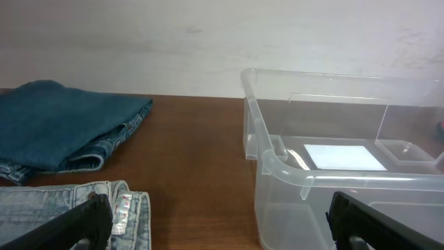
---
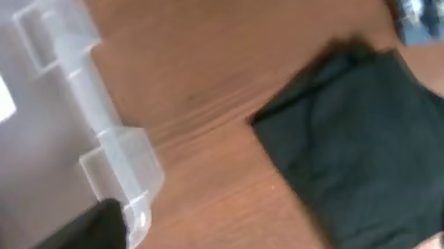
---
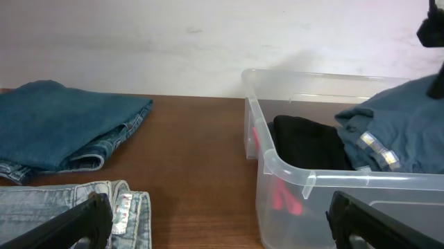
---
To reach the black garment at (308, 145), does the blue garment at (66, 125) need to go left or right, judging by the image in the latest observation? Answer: right
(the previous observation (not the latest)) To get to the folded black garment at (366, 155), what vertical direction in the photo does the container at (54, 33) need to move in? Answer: down
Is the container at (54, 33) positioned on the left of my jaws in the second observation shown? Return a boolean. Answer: true
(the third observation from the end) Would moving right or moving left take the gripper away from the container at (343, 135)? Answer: left
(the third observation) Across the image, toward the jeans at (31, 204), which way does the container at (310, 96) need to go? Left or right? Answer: left
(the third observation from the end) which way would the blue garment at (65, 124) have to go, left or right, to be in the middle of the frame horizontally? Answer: right
